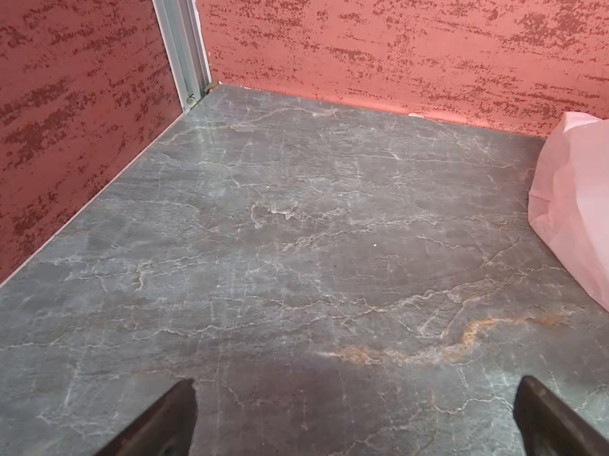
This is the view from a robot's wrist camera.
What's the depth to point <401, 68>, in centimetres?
38.6
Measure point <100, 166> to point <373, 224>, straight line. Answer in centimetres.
29.3
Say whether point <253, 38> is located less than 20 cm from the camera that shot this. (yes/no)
No.
